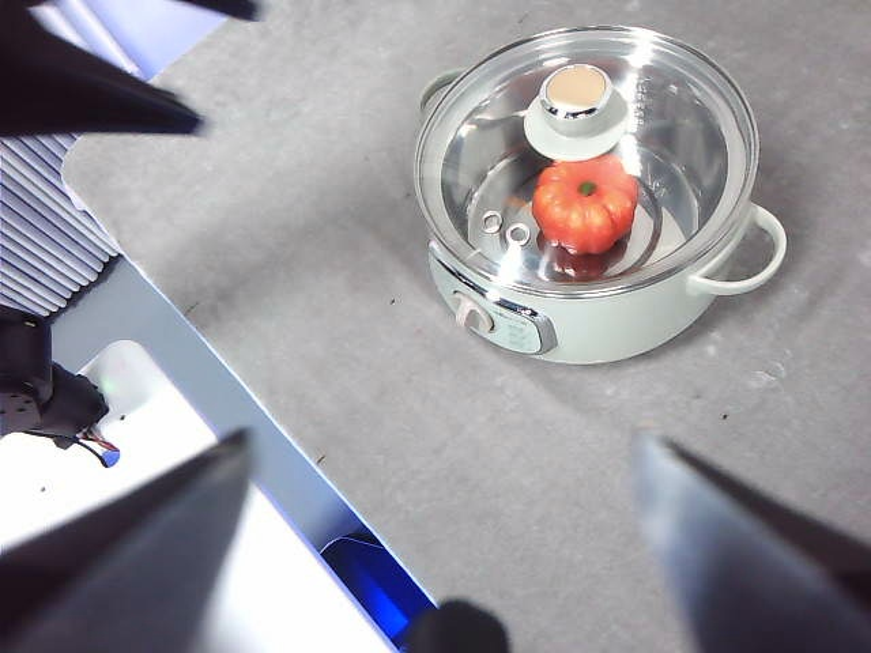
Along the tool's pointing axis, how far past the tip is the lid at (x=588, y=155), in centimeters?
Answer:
About 30.9 cm, forward only.
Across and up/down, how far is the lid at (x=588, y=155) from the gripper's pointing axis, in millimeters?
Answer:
It's 96 mm right and 29 mm up in the gripper's frame.
